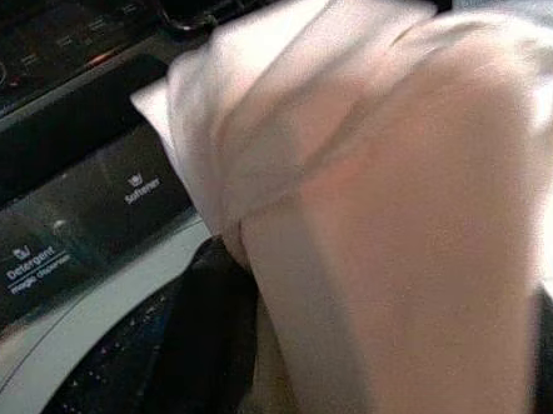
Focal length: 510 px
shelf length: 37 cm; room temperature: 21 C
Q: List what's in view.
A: Pale cloth, dark washing machine, detergent and softener labels, dark gripper parts
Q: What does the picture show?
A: A blurry, pale pinkish-white cloth is bunched up in front of a dark washing machine with a detergent drawer.
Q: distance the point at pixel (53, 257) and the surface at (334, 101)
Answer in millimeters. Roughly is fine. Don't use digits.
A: two hundred seventy-two millimetres
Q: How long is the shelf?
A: The shelf is 37 cm long.
